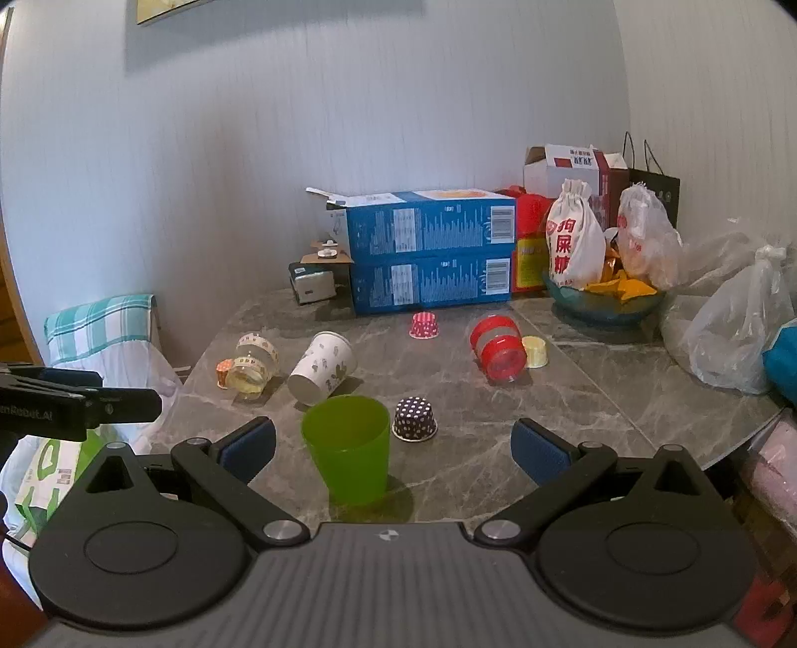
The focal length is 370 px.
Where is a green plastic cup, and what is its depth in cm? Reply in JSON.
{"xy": [347, 430], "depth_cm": 31.4}
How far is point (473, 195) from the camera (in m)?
0.674
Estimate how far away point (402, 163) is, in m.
0.815
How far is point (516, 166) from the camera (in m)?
0.845
